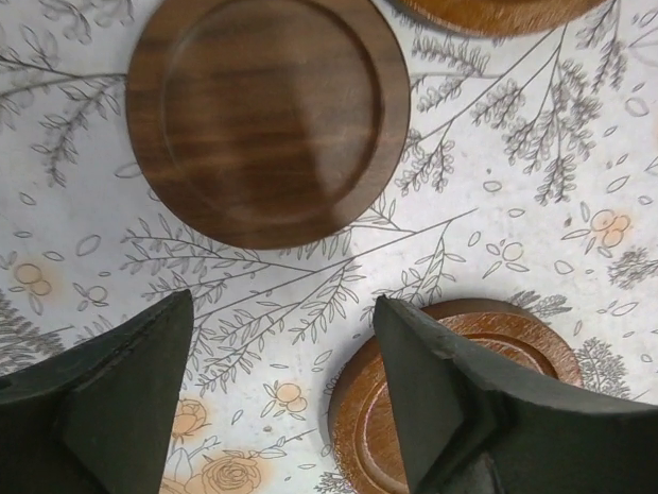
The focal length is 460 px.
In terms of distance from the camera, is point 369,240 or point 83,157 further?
point 369,240

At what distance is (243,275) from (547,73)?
126 mm

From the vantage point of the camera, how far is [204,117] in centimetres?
13.9

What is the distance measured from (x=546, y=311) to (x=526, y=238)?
1.43 inches

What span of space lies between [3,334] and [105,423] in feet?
0.38

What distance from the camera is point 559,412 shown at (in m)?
0.05

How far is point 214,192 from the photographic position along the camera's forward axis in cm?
14.9

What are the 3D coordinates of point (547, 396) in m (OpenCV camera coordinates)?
(0.033, 0.023, 0.071)

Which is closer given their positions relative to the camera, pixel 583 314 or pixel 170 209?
pixel 170 209

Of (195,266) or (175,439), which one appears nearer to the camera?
(195,266)

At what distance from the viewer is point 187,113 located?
0.450 ft

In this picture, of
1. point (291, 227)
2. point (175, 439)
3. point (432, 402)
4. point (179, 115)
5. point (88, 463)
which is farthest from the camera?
point (175, 439)

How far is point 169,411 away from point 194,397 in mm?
65

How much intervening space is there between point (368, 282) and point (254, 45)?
9.3 centimetres

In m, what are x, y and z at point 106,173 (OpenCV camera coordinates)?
(-0.074, -0.024, 0.146)

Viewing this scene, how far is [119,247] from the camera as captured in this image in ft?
0.51

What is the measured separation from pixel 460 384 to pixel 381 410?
4.51 inches

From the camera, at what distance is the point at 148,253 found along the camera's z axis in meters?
0.16

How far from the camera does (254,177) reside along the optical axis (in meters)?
0.15

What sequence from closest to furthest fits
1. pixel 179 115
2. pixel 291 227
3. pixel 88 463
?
pixel 88 463 → pixel 179 115 → pixel 291 227

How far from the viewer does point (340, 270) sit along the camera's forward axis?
6.82 inches

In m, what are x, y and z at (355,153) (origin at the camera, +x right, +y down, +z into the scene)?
(0.008, -0.031, 0.154)

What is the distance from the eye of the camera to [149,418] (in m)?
0.10
